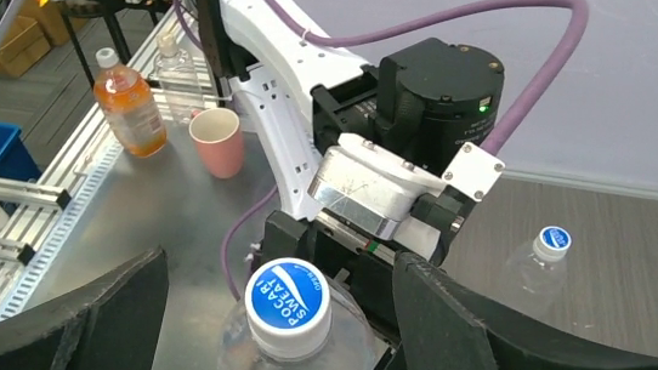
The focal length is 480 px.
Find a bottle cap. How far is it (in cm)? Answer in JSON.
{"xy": [106, 56], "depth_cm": 75.5}
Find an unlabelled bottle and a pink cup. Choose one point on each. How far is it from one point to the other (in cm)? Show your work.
Unlabelled bottle: at (122, 92), depth: about 77.6 cm
Pink cup: at (216, 135), depth: about 81.3 cm
Difference across the image: about 16.3 cm
Depth difference = 81.3 - 77.6 = 3.7 cm
Total distance = sqrt(difference across the image^2 + depth difference^2) = sqrt(16.3^2 + 3.7^2) = 16.7 cm
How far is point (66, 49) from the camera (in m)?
2.545
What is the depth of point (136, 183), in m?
0.852
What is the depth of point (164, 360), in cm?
65.5
